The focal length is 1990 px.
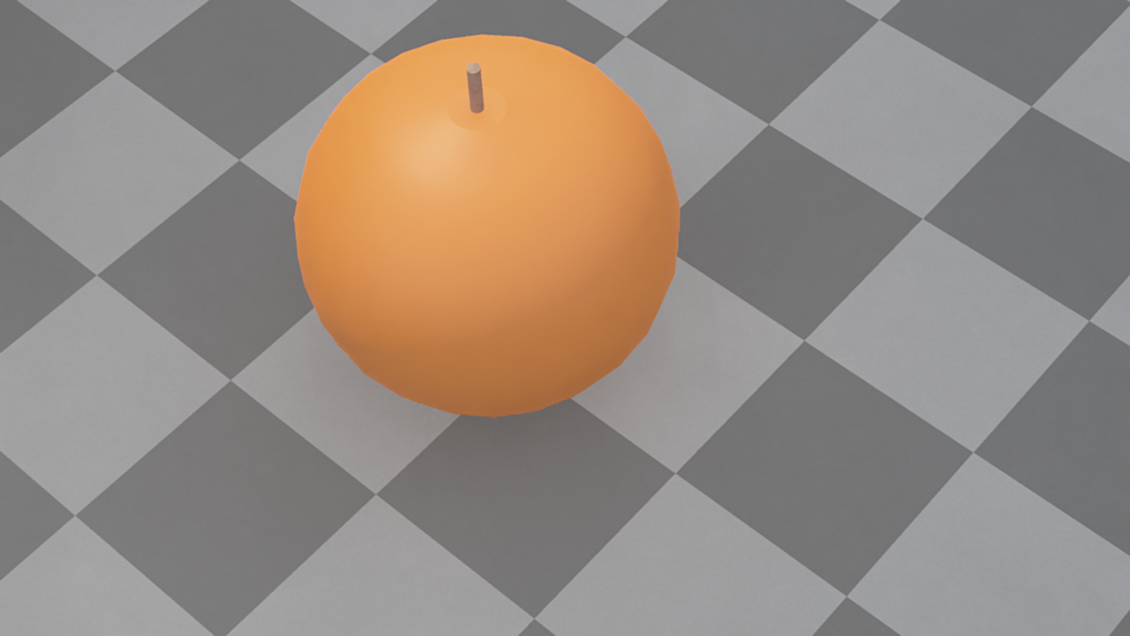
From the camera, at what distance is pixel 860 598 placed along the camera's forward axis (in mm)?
362

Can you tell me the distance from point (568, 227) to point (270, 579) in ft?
0.29

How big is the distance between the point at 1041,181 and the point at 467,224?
0.14m

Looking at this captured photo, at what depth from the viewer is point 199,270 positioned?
1.344 ft

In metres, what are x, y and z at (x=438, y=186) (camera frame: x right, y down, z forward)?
(-0.022, -0.022, 0.339)

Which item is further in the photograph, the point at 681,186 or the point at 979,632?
the point at 681,186

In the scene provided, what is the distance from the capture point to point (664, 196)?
0.36 m

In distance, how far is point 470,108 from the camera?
0.34 meters

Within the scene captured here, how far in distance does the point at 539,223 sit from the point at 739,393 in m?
0.07

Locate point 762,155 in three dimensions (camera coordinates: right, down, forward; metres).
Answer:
(0.042, -0.035, 0.423)

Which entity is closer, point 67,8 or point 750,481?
point 750,481

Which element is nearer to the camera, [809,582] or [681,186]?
[809,582]

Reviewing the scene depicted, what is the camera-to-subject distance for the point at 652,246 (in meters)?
0.35

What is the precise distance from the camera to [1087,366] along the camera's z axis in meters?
0.39

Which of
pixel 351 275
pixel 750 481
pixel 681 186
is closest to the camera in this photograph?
pixel 351 275

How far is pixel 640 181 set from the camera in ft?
1.15

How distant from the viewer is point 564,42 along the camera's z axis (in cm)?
44.4

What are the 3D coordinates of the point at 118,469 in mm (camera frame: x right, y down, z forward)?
(-86, 29, 382)

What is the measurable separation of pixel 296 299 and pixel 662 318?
74mm

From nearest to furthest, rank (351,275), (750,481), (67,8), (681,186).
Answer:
(351,275) → (750,481) → (681,186) → (67,8)

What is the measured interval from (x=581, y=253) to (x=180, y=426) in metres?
0.10

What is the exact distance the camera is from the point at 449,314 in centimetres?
34.1

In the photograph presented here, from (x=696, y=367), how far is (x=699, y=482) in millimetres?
26
